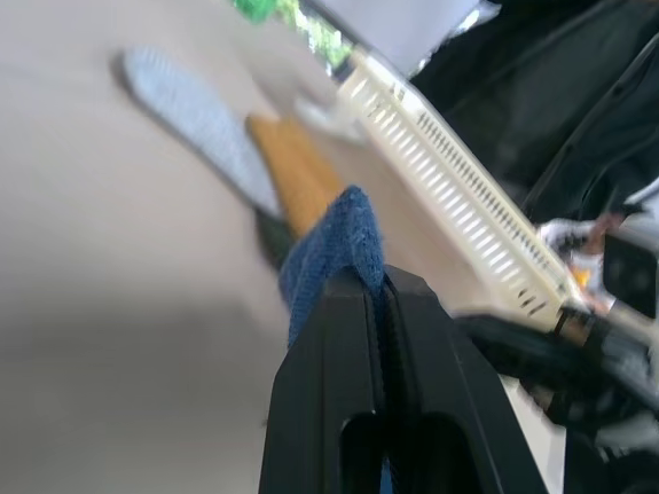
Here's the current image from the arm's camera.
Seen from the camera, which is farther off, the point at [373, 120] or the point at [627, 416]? the point at [373, 120]
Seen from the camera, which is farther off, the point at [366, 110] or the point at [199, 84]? the point at [366, 110]
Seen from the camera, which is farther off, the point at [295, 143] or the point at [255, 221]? the point at [295, 143]
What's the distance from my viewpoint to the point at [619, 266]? approx. 8.4 inches
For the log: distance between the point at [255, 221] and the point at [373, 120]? approx. 8.2 inches
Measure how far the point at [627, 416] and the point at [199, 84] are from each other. approx. 13.3 inches
